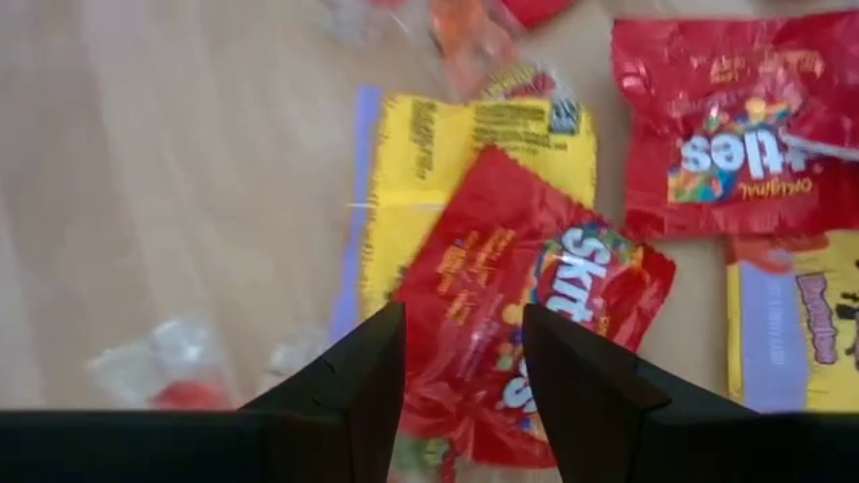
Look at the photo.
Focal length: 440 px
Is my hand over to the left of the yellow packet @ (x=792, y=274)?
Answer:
yes
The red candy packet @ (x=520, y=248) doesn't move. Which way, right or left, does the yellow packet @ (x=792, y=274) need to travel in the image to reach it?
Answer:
left
